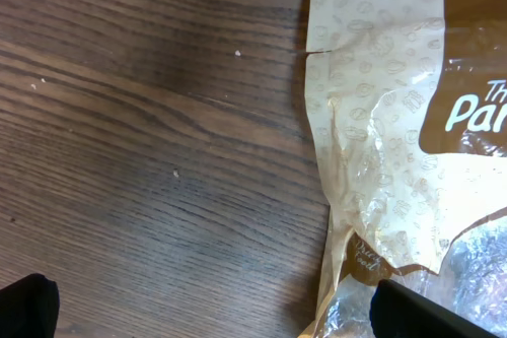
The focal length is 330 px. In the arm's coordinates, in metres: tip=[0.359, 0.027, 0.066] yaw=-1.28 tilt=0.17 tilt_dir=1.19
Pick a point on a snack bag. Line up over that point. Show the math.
Snack bag: at (420, 66)
Spot straight below the gripper: (229, 196)
Gap right in the image ≈ 0.065 m
Gap up in the image ≈ 0.063 m
Image right, in the arm's axes = (cos(yaw), sin(yaw)) = (cos(-1.28), sin(-1.28)) = (0.287, -0.958)
Image up, in the arm's axes = (-sin(yaw), cos(yaw)) = (0.958, 0.287)
Move = gap right · image right + gap up · image up = 0.065 · (0.287, -0.958) + 0.063 · (0.958, 0.287) = (0.079, -0.044) m
Target = tip + move = (0.359, 0.027) + (0.079, -0.044) = (0.438, -0.017) m
Length of the move = √(0.079² + (-0.044)²) = 0.090 m
Lined up already (within 0.02 m)? 0.090 ≥ 0.02, so no
